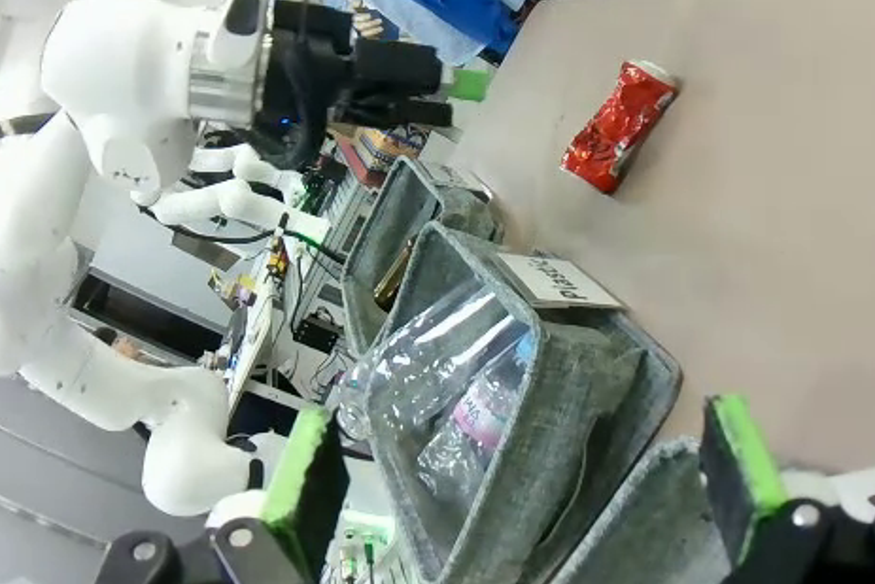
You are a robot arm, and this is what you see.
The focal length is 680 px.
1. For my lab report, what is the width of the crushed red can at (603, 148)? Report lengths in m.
0.048 meters
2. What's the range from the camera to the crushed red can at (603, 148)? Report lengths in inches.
23.9 inches
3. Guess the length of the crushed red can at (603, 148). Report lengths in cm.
12.0 centimeters
